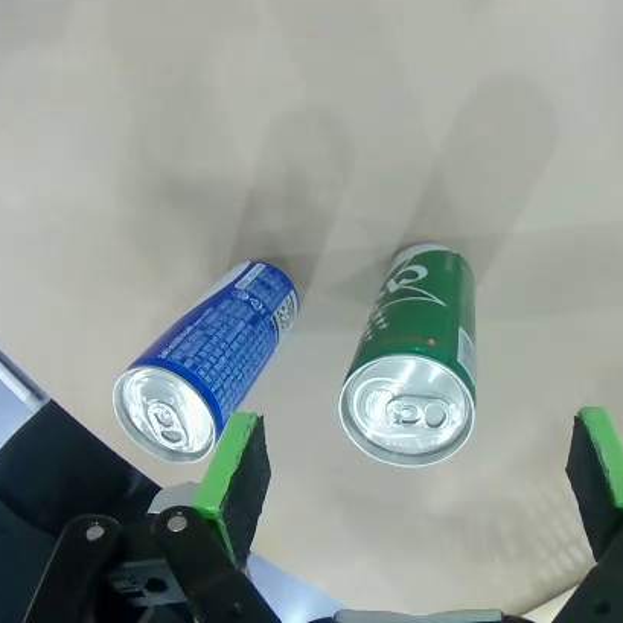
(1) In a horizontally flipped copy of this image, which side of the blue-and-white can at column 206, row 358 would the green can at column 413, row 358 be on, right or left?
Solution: Left.
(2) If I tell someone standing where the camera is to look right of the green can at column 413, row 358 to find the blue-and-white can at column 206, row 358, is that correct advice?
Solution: No.
